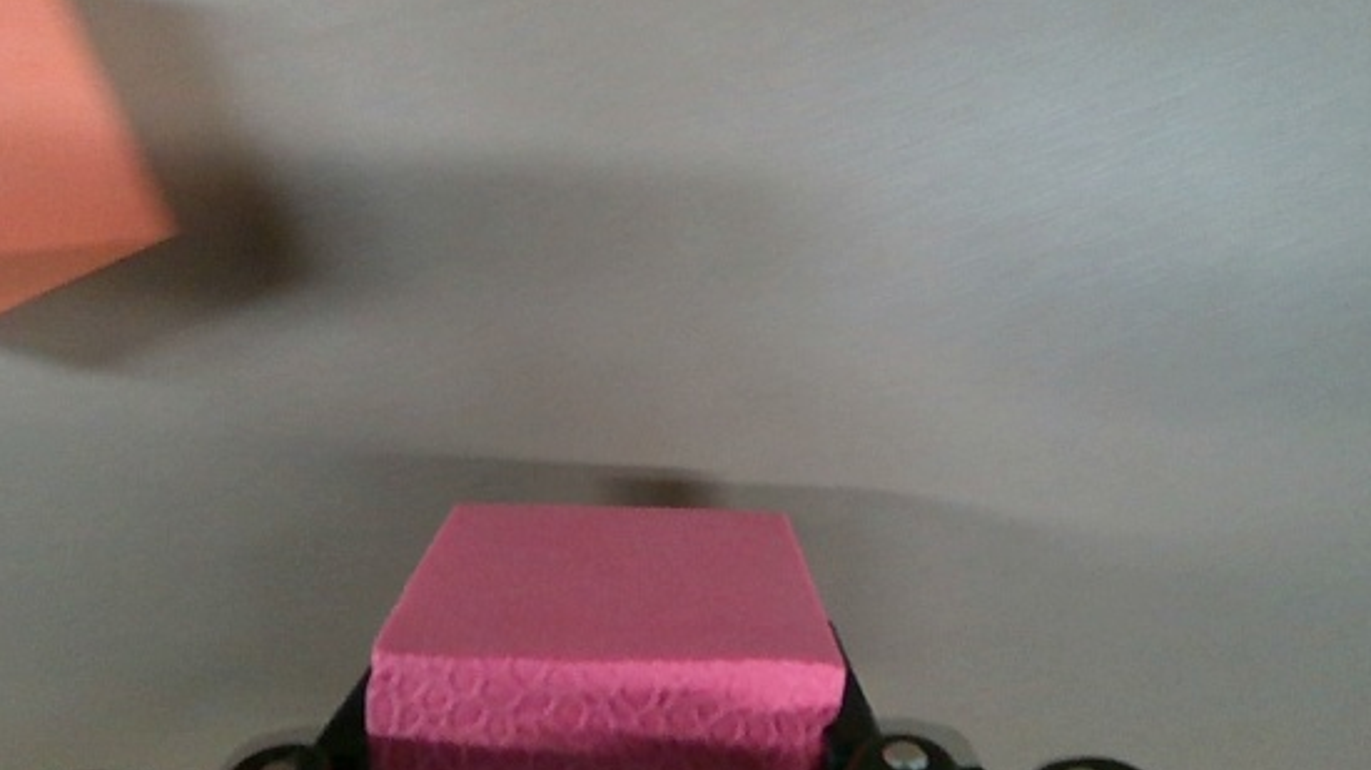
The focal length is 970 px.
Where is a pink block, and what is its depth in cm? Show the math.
Pixel: (609, 686)
Edges: (367, 705), (838, 705)
Size in the image = 838 - 367 = 471 px
True size ≈ 5.8 cm
Distance = focal length * true size / size in the image = 970 * 5.8 / 471 = 11.9 cm
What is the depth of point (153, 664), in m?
0.222
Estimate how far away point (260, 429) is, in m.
0.214
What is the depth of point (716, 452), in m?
0.209
